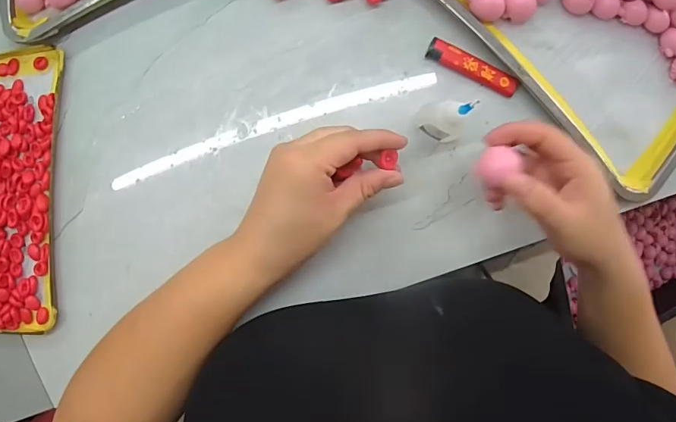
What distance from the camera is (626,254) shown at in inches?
11.48

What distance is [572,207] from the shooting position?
0.910 ft

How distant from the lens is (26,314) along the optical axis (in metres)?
0.344

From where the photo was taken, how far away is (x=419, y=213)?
1.217 feet

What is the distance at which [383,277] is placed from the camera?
365 millimetres

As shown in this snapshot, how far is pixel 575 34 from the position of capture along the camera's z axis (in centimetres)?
36.6

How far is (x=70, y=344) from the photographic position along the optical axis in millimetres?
356

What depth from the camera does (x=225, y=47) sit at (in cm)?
35.7

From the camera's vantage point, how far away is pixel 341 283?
366 mm
